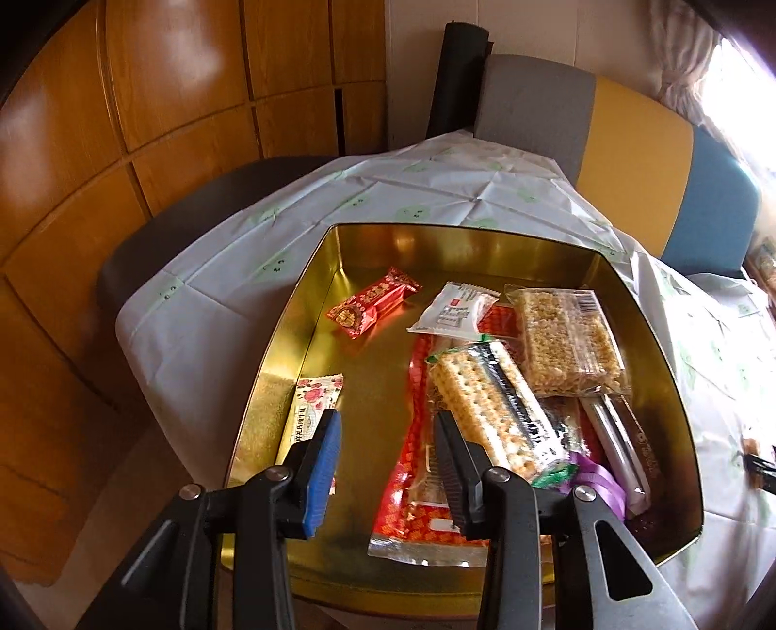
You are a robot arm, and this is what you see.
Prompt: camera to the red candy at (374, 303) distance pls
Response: about 23.7 cm

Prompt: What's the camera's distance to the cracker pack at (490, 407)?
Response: about 15.2 cm

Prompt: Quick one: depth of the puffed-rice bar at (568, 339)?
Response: about 18.6 cm

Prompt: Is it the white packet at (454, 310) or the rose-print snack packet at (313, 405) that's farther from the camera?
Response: the white packet

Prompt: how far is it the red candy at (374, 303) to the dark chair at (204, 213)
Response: about 43.4 cm

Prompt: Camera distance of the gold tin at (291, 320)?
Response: about 19.7 cm

